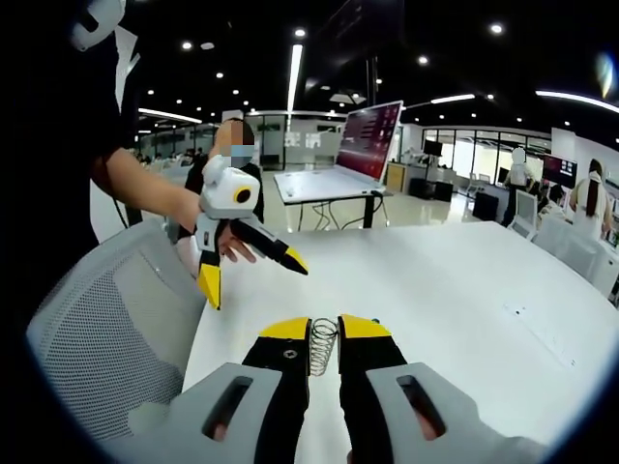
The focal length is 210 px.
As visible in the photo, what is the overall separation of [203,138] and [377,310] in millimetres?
6006

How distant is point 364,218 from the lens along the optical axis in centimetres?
75.0

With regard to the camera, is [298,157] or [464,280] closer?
[464,280]

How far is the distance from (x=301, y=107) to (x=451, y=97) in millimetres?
3909

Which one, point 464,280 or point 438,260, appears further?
point 438,260

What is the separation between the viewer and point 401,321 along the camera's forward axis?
0.29 meters

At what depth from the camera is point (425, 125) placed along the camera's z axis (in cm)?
501.8

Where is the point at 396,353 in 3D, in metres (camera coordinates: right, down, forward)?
(0.031, 0.050, 0.067)

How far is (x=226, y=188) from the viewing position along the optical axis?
242mm

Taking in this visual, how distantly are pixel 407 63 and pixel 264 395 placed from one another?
430.4 cm

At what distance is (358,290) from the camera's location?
37.0 centimetres

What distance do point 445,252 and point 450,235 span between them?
6.82 inches

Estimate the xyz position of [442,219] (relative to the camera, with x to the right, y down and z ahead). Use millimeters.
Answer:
(2262, -147, 3230)

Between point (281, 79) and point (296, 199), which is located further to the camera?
point (281, 79)

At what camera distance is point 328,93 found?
4.43m

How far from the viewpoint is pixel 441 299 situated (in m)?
0.33

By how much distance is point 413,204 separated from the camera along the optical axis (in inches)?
159.50

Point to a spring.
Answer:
[322,346]
